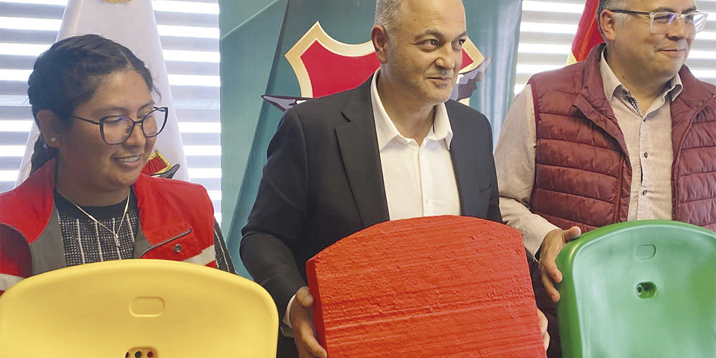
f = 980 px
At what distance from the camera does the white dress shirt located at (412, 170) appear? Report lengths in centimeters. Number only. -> 155.6
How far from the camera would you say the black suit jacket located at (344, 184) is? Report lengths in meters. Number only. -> 1.513
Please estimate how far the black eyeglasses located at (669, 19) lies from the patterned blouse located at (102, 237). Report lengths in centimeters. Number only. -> 100.5
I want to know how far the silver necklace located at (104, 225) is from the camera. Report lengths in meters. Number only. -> 1.544
